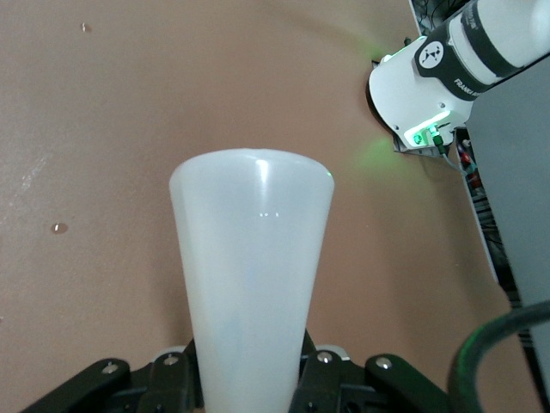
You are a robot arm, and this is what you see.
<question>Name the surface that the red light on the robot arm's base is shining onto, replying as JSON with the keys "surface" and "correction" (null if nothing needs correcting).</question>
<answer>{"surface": "brown tabletop", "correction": "The light on the robot arm's base is green, not red."}</answer>
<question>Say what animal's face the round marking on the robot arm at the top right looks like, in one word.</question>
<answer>Bear</answer>
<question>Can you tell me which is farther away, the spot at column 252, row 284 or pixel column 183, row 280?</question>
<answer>Pixel column 183, row 280</answer>
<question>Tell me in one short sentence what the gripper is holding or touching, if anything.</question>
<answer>The gripper appears to be holding a translucent white, tapered, cup-like object.</answer>
